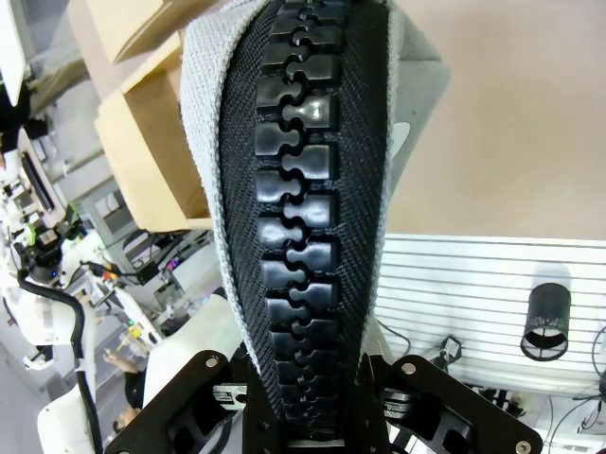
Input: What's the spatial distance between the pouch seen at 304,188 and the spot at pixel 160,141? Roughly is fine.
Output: 49 cm
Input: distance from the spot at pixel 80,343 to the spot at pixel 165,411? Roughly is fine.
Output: 66 cm
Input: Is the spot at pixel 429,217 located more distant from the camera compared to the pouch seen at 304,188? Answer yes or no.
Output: yes
